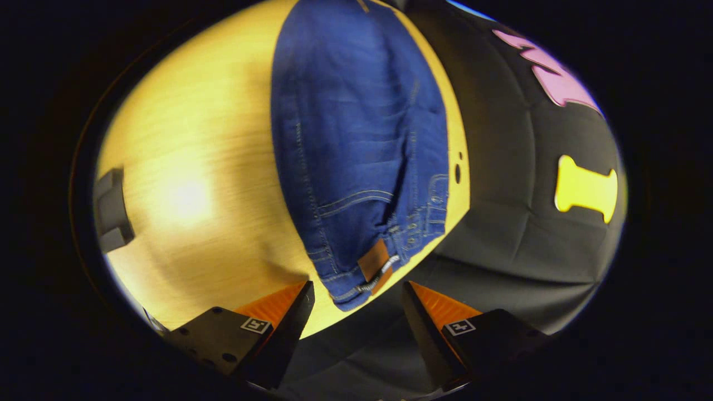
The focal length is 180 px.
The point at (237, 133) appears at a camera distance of 0.104m.
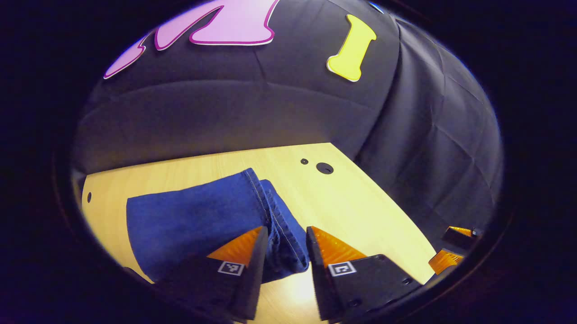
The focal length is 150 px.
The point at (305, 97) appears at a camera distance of 0.306m.
